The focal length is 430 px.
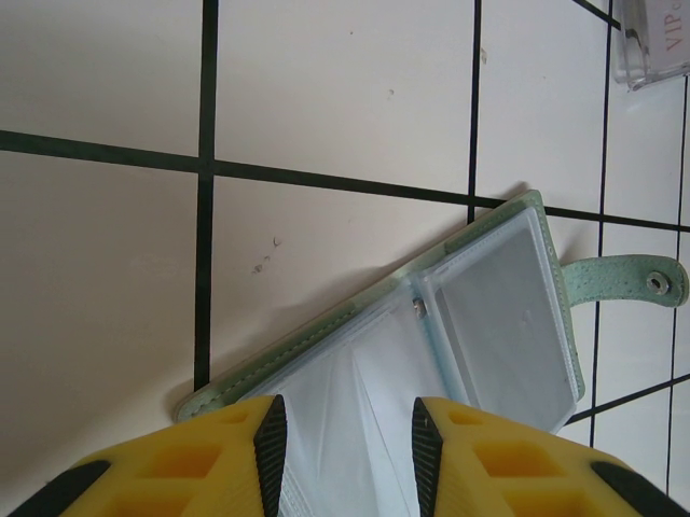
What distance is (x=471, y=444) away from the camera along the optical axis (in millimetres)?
69

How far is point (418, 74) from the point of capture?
0.14 m

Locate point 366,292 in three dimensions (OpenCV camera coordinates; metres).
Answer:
(0.007, 0.010, 0.136)

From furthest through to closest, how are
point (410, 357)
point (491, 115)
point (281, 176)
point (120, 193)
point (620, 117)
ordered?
point (620, 117) → point (491, 115) → point (410, 357) → point (281, 176) → point (120, 193)

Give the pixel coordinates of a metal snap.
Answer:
(660, 283)

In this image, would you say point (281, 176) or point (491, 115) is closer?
point (281, 176)

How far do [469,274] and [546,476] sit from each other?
10.2cm

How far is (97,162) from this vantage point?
0.10 meters

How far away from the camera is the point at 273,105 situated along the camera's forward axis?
0.12 m

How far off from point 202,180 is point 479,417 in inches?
3.28

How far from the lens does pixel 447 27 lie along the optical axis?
15.2 cm

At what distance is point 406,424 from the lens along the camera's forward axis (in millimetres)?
148

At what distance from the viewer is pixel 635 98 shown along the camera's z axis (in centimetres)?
23.2

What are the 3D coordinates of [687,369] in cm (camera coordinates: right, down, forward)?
(23.5, 7.5, 28.9)

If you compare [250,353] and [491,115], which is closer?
[250,353]

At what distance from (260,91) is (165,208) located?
4.1 cm

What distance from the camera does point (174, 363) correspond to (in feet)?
0.34

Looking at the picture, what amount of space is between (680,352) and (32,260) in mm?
353
